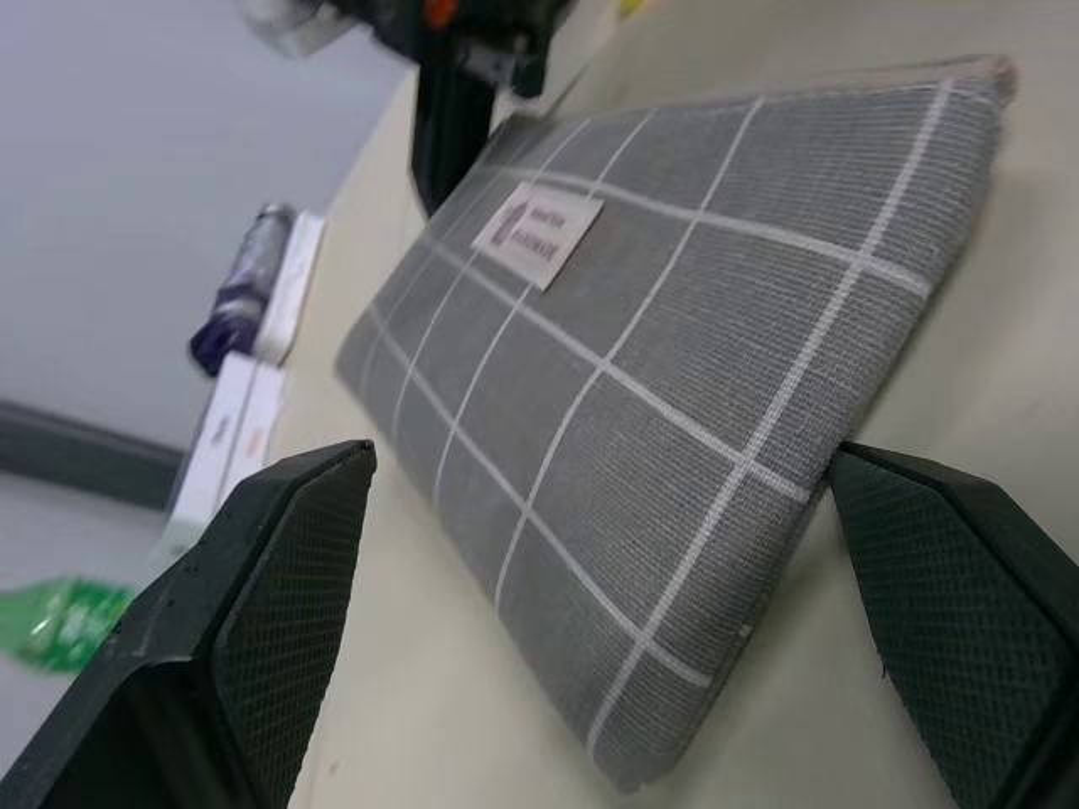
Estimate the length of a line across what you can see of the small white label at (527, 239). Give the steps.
Real size ≈ 2.4 cm
Edges: (507, 269), (561, 191)
Size in the image = sqrt((561 - 507)^2 + (269 - 191)^2) = 95 px
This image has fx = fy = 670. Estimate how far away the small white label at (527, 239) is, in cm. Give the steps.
Distance = focal length * real size / size in the image = 670 * 2.4 / 95 = 16.9 cm
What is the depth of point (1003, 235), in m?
0.092
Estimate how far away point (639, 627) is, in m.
0.103
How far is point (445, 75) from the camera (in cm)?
22.4
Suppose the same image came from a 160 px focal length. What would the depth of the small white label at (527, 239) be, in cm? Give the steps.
Distance = focal length * real size / size in the image = 160 * 2.4 / 95 = 4.0 cm
